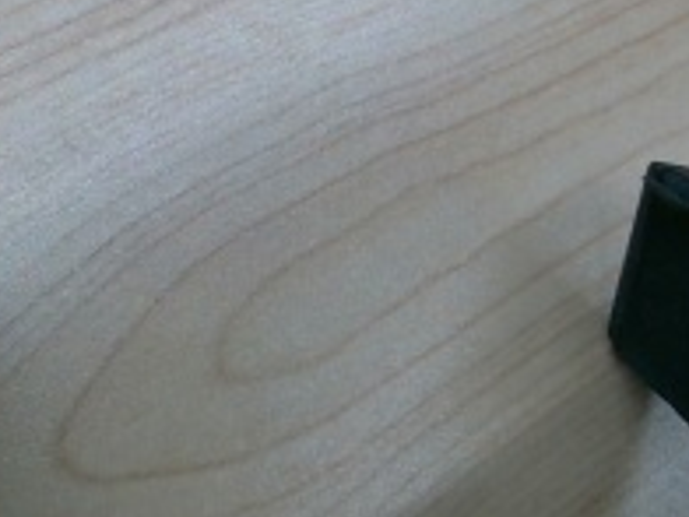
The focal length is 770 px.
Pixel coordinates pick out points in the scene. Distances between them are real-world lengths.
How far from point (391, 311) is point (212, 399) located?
2.5cm

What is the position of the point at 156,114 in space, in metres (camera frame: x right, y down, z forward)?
(-0.026, -0.020, 0.103)

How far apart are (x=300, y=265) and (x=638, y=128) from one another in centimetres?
5.4

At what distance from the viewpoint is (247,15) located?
111mm

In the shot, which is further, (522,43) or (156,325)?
(522,43)

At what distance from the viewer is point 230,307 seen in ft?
0.32

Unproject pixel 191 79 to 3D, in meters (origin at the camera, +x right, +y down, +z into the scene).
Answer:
(-0.022, -0.026, 0.106)

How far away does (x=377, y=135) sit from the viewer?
0.358 feet

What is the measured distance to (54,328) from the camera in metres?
0.09

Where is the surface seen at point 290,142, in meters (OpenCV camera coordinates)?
(-0.008, -0.016, 0.106)

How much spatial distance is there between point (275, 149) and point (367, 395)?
0.04 metres

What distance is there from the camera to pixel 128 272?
9.5cm

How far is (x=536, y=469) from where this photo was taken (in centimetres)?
9.8

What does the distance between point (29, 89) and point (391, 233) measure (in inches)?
2.12

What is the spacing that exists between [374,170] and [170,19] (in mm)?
37

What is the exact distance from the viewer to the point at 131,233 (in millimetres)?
97

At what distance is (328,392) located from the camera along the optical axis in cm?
9.6

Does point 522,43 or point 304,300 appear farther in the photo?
point 522,43

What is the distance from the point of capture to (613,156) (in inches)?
4.56

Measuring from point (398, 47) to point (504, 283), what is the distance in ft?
0.12
